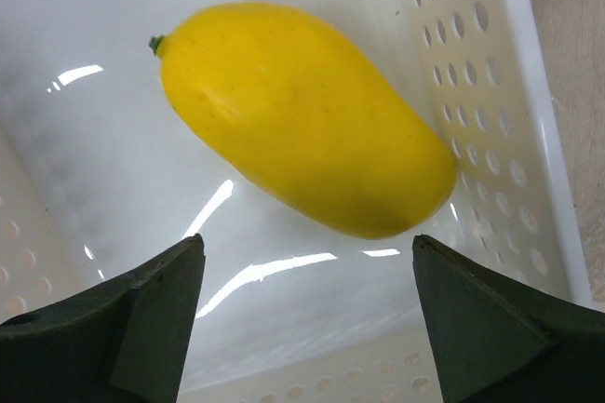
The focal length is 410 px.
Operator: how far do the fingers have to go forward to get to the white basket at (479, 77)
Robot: 2.1 centimetres ahead.
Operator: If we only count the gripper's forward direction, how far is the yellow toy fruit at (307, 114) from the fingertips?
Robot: Roughly 2.2 centimetres ahead of the tips.
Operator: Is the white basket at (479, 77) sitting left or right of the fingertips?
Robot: Confirmed: right.
